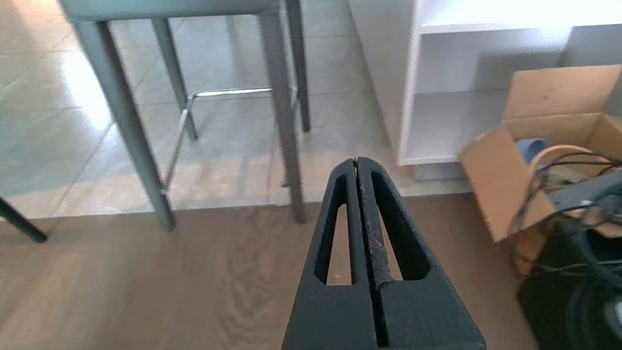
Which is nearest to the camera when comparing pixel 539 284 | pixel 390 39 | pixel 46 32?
pixel 539 284

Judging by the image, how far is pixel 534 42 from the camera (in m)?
1.131

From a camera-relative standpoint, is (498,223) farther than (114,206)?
No

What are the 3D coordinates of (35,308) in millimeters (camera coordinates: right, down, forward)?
(-628, 306, 880)

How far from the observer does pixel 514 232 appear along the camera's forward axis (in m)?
0.709

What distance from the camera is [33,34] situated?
224.3 cm

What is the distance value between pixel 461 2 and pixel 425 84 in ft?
1.296

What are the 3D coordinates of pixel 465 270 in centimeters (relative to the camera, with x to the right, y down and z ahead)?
(36.8, 22.5, 87.2)

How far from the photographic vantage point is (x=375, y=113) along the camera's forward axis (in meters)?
1.414

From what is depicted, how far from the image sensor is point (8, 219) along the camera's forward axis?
3.089 ft

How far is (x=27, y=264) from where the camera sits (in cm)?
97.8

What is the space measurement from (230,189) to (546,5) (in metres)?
0.929

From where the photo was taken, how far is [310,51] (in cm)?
187.1

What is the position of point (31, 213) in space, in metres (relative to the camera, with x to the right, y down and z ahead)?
(-0.803, 0.113, 1.118)

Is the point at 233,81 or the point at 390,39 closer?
the point at 390,39

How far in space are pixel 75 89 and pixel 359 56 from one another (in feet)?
4.186

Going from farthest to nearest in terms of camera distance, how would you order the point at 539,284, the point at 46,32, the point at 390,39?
the point at 46,32 → the point at 390,39 → the point at 539,284

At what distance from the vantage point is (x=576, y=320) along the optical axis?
55.8 cm

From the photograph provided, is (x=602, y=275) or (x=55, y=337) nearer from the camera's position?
(x=602, y=275)

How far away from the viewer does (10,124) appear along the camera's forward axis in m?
1.500

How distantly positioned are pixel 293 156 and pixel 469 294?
1.656 ft

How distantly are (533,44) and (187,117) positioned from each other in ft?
3.624

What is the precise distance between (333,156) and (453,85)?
45.8cm
